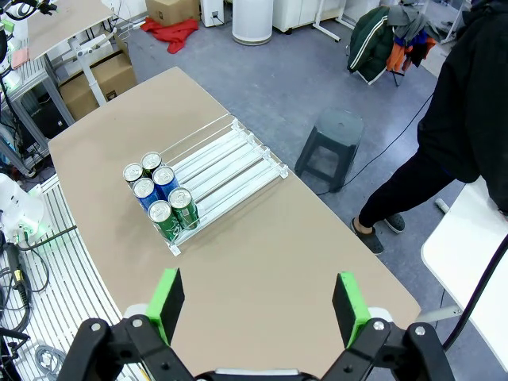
* **the grey stool width:** 29 cm
* **camera depth of the grey stool:** 147 cm
